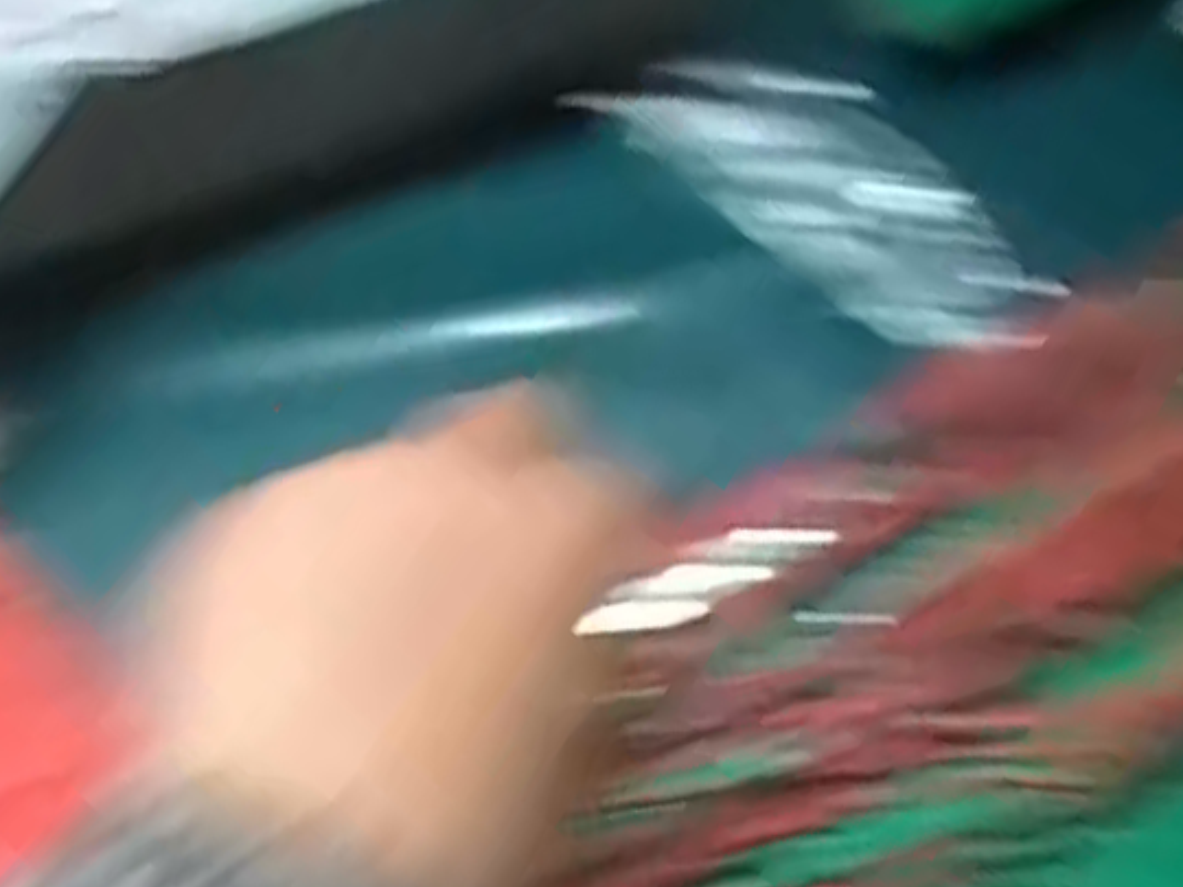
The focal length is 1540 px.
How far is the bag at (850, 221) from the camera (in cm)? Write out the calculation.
Edge pixels: (665, 65), (1013, 335)
Real size ~ 13.0 cm
Size in pixels = sqrt((1013 - 665)**2 + (335 - 65)**2) = 440 px
Depth = focal length * real size / size in pixels = 1540 * 13.0 / 440 = 45.5 cm
